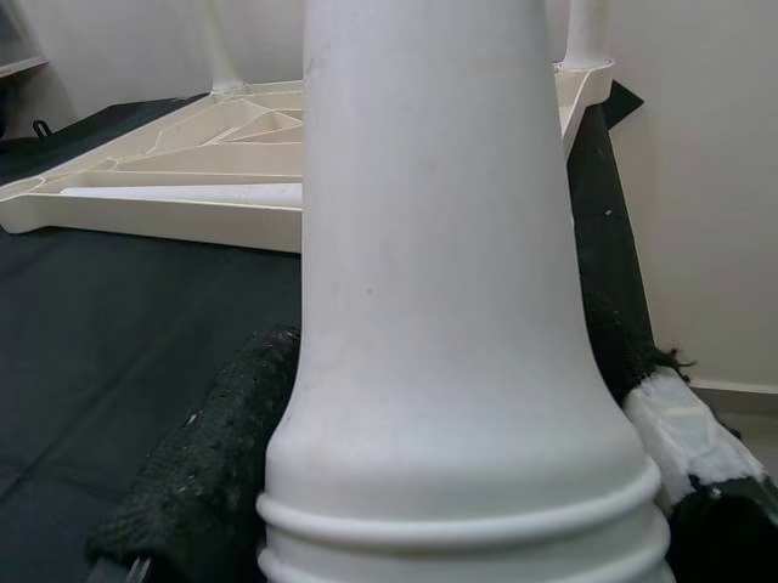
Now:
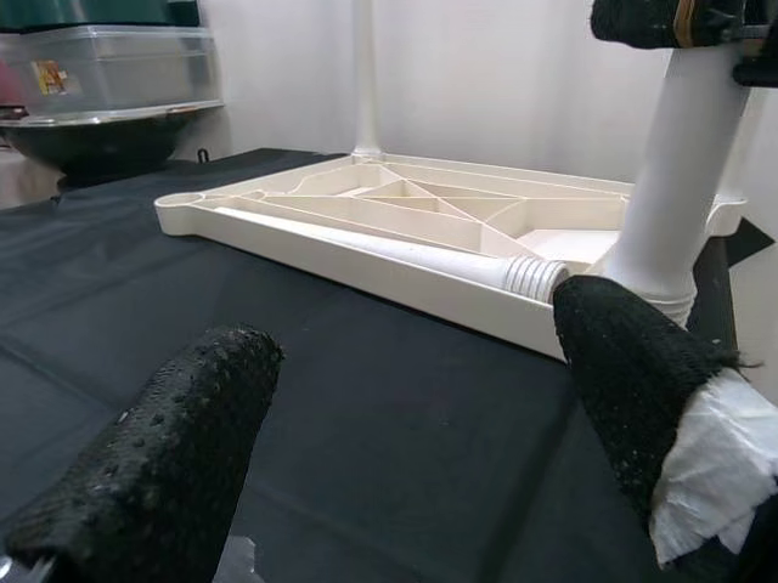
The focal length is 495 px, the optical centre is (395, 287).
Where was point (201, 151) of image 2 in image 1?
[37, 123]
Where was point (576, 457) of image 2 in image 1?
hidden
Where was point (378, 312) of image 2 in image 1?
[265, 267]
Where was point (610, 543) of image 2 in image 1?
hidden
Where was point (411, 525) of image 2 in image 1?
hidden
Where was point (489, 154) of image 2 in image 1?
hidden
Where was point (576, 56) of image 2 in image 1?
out of view
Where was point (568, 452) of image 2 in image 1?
hidden
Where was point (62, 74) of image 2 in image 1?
out of view
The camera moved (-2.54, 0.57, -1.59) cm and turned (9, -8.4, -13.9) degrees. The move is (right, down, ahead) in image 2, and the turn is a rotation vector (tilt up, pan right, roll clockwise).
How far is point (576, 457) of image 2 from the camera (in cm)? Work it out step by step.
Same point in image 1: hidden, so can't triangulate
Estimated depth ≈ 21.2 cm
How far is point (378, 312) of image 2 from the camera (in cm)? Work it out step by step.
Same point in image 1: (265, 267)
Lens distortion: small
Corrected for the turn = (265, 267) rotated by (-9, 8.4, 13.9) degrees = (339, 323)
Parallax in x = 339 - 378 = -39 px
Pixels from centre = 339 - 395 = -56 px
Depth = (focal length * move right - pixels from centre * move ahead) / parallax = (495 * (-2.54) - (-56) * (-1.59)) / (-39) = (-1257.3 - 89.04) / (-39) = -1346.34 / (-39) = 34.5 cm
